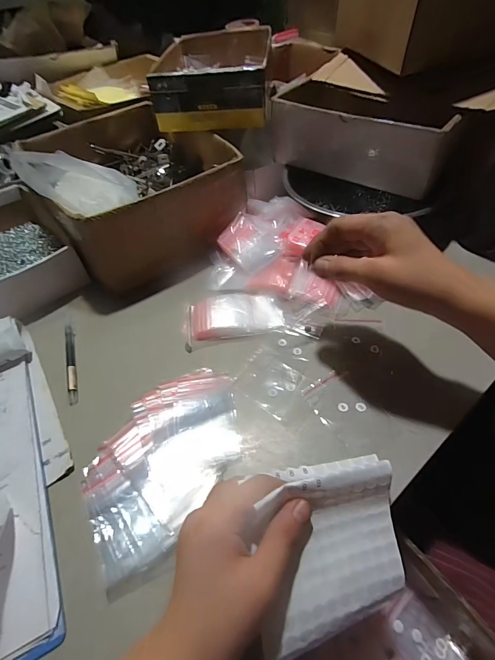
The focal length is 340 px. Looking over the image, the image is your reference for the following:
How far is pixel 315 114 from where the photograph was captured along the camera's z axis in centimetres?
47.6

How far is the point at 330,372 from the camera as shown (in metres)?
0.379

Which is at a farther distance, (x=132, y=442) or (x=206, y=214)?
(x=206, y=214)

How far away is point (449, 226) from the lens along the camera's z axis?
504 mm

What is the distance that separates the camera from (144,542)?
0.929ft

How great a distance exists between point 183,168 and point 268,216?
0.223 meters

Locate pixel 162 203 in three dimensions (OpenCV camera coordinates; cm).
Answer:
(-10.8, -16.1, 43.5)

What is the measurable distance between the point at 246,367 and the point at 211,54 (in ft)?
2.089

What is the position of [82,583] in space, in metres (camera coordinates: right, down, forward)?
(-0.132, 0.202, 0.271)

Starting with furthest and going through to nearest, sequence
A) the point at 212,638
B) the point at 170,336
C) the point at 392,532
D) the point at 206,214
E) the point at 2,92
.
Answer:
1. the point at 2,92
2. the point at 206,214
3. the point at 170,336
4. the point at 392,532
5. the point at 212,638

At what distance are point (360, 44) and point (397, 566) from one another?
0.644 meters

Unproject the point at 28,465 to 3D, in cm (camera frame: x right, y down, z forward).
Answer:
(-21.5, 13.3, 33.3)

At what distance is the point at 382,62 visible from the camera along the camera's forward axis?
456 mm

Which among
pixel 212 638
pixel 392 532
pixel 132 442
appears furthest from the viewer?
pixel 132 442

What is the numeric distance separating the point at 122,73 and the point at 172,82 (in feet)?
1.502

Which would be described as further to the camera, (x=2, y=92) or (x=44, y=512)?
(x=2, y=92)

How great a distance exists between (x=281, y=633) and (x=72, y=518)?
19.6 cm

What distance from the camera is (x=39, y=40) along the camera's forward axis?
748 mm

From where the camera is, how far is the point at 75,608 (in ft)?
0.860

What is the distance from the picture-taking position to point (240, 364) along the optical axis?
401 mm

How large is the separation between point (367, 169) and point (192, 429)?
1.358 ft

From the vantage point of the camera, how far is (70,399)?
38.2cm

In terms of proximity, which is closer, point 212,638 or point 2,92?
point 212,638
